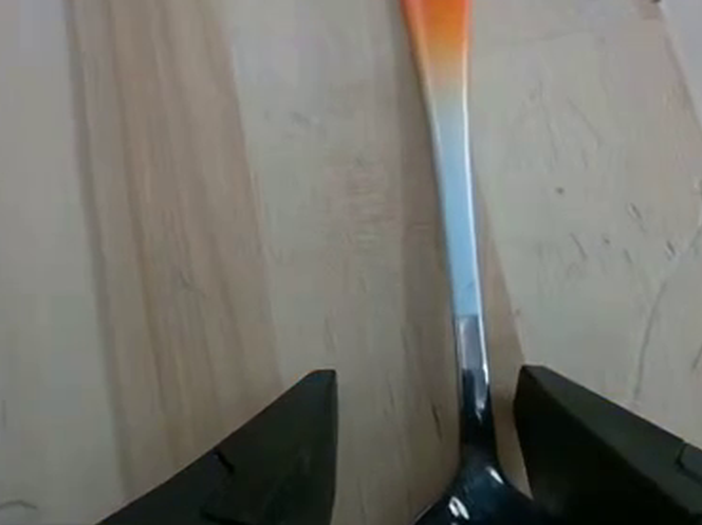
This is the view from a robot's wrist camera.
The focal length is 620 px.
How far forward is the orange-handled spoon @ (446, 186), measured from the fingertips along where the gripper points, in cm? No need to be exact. 2 cm.
